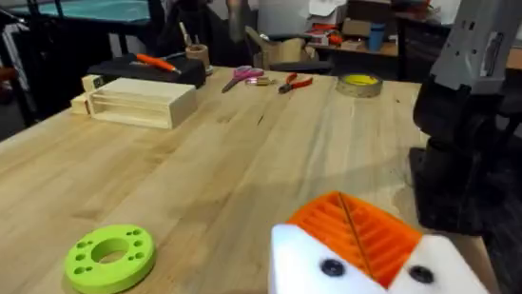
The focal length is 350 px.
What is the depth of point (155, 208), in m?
0.45
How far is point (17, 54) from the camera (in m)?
2.24
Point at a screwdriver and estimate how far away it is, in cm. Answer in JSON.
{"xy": [151, 61], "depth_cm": 80.9}
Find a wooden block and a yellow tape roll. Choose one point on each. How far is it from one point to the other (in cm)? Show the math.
Wooden block: at (141, 103), depth ≈ 66.3 cm
Yellow tape roll: at (357, 85), depth ≈ 79.8 cm
Difference in the image plane ≈ 45.8 cm
Depth difference = 79.8 - 66.3 = 13.5 cm
Distance = √(difference in the image plane² + depth difference²) = √(45.8² + 13.5²) = 47.7 cm
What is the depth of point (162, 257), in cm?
38.2
